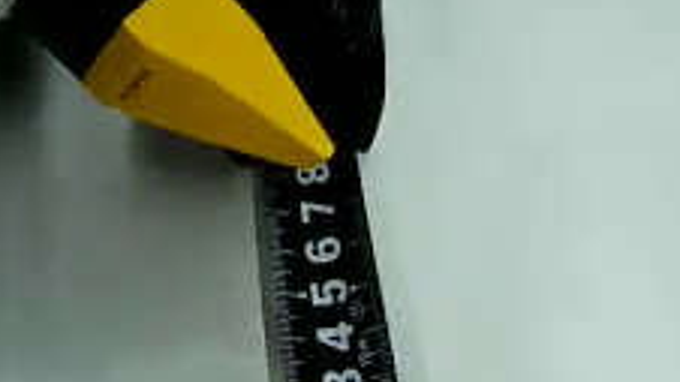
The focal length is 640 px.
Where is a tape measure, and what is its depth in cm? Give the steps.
Pixel: (332, 353)
Opposite edges: (274, 361), (390, 338)
Apparent size = √((390 − 274)² + (361 − 338)²) = 118 px
Real size ≈ 2.4 cm
Distance from the camera = focal length × real size / apparent size = 640 × 2.4 / 118 = 13.0 cm
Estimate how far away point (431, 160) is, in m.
0.156
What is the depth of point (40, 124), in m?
0.167
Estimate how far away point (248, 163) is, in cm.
15.6
